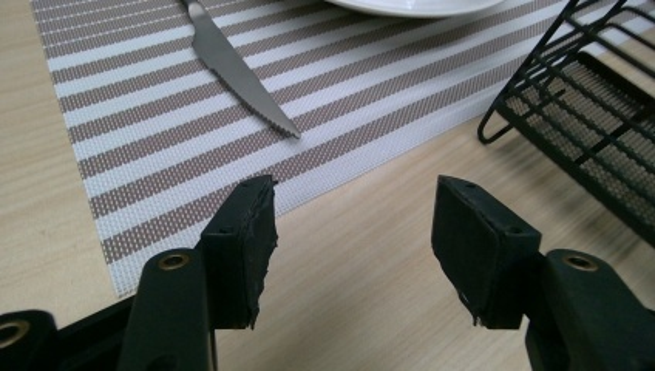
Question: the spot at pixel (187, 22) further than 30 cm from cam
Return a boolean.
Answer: false

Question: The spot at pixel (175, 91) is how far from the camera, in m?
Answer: 0.187 m

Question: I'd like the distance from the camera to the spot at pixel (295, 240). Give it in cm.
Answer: 15.1 cm

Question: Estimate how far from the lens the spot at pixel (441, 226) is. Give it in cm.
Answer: 9.5 cm

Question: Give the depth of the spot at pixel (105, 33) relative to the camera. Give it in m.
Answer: 0.206 m

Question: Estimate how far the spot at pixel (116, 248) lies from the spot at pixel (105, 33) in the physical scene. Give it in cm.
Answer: 14.6 cm

